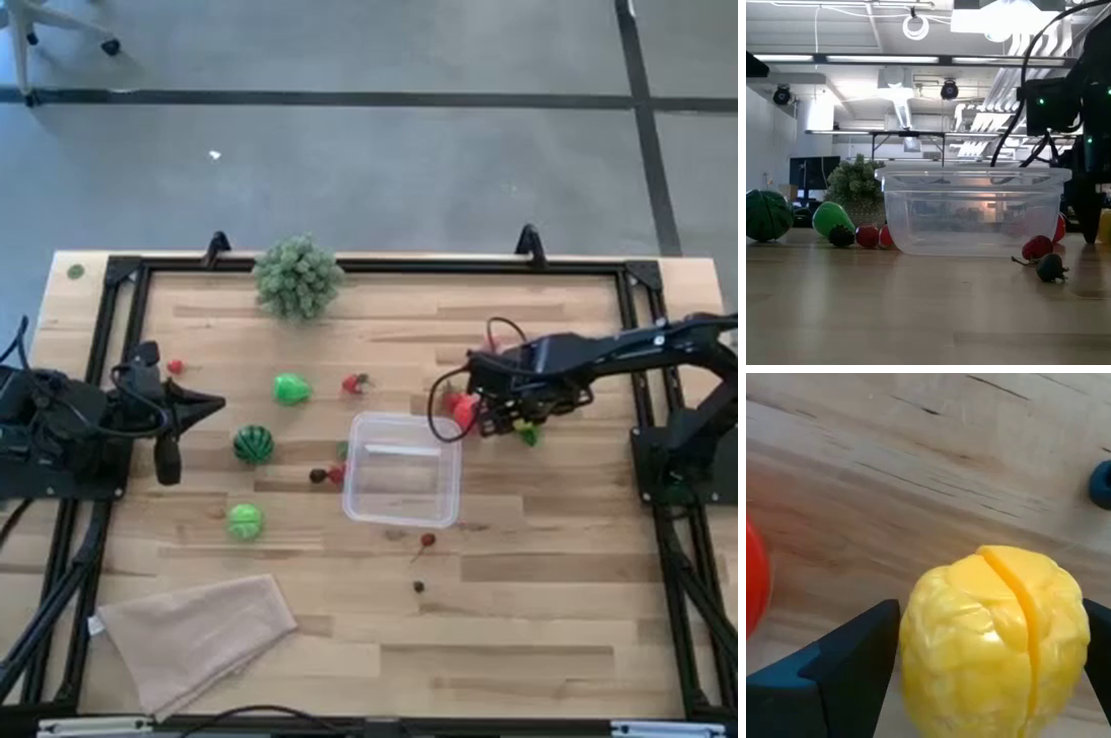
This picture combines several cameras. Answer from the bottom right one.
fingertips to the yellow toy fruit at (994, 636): 3.4 cm.
